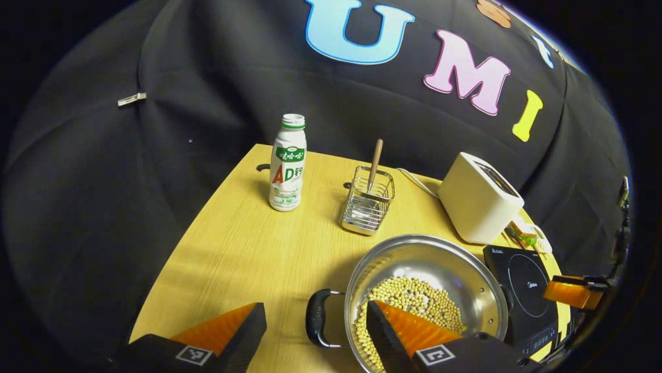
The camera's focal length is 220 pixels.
Prompt: What's the straight distance from the steel pot @ (455, 262) over to the drink bottle @ (286, 165)? Spell it out.
Response: Thirteen inches.

Prompt: I want to know how far the drink bottle @ (286, 165) is from the camera. Spell it out.
Response: Thirteen inches.

Prompt: the steel pot @ (455, 262) vs the spot at pixel (453, 107), which is further away
Response: The spot at pixel (453, 107).

Prompt: is the spot at pixel (320, 364) closer than 4 inches to the camera
True or false?
Response: False.

Prompt: How much greater is the camera distance to the spot at pixel (430, 264) than to the spot at pixel (417, 303)? Spell it out.
Response: Two inches.

Prompt: Report the depth value at the spot at pixel (433, 124). Spell it out.
Response: Twenty-four inches.

Prompt: Less than 8 inches from the camera: is that where the spot at pixel (255, 52) is? True or false?
Response: False.

